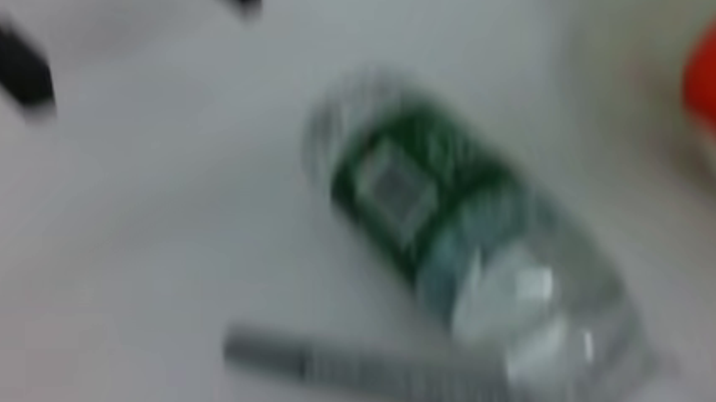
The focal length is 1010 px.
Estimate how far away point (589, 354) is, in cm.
31.5
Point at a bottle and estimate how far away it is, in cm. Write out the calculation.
Pixel: (518, 280)
Edge pixels: (452, 334), (564, 214)
Size in the image = sqrt((564 - 452)^2 + (334 - 214)^2) = 164 px
True size: about 5.5 cm
Depth = focal length * true size / size in the image = 1010 * 5.5 / 164 = 33.9 cm
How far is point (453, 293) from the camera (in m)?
0.333
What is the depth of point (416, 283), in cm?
34.3
